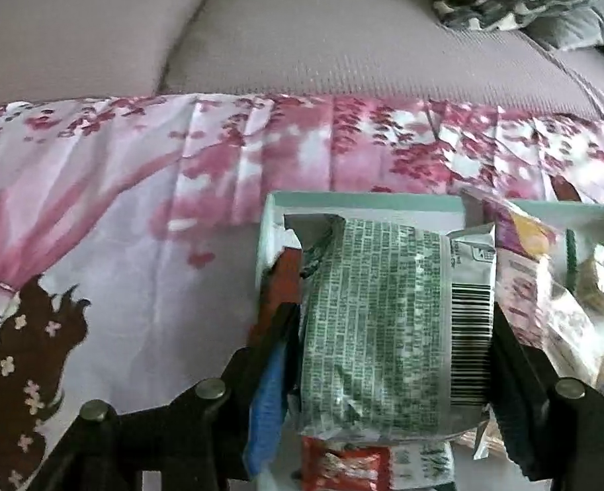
Camera distance of the green-and-white printed snack packet at pixel 388,321? Give it in centimetres. Leave out the unit. 9.9
Can you tell how far the pink cartoon cloth at pixel 56,256 is from the camera? Give it in centimetres. Leave out the unit. 24.9
I want to know how far the pink cartoon cloth at pixel 56,256 is from the green-and-white printed snack packet at pixel 388,321. Give it in centimetres. Leave out the unit. 24.7
Check: pixel 463,280 nearer than 24 cm to camera? yes
What's the range from the camera to pixel 314,228? Give it in centimetres. Leave out the unit. 12.1
Which of the two, the red wrapped snack at pixel 346,472 or the grey sofa at pixel 227,18, is further from the camera? grey sofa
What's the depth to pixel 412,243? Give it in centimetres. Leave out the unit. 10.9
